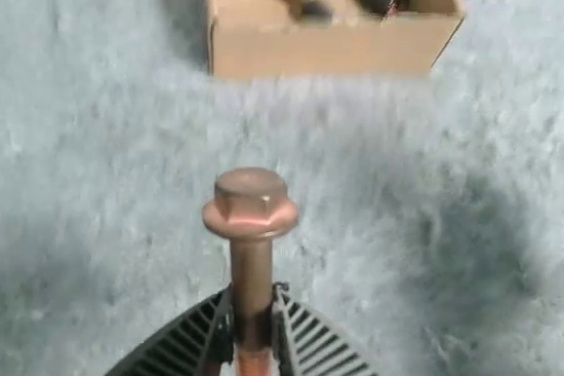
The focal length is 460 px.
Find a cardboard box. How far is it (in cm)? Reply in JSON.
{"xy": [256, 40], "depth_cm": 27.2}
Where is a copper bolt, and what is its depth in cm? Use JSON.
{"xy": [251, 212], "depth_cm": 9.9}
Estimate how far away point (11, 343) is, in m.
0.24
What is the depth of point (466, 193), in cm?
29.0
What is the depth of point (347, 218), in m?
0.28
